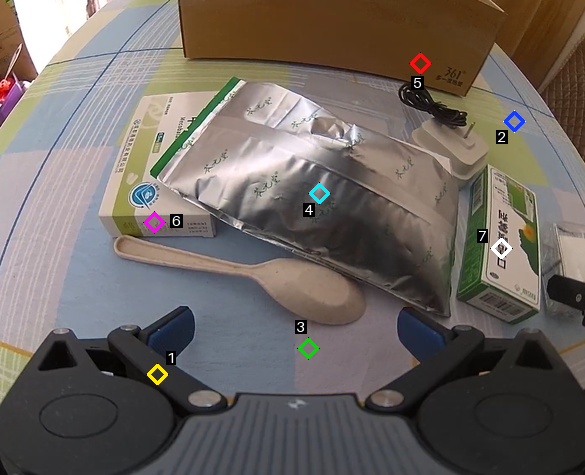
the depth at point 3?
about 16.2 centimeters
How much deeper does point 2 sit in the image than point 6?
about 15.5 centimeters
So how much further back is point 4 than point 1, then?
about 8.4 centimeters
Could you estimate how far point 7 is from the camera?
about 17.3 centimeters
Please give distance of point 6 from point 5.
about 30.9 centimeters
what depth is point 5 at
about 28.5 centimeters
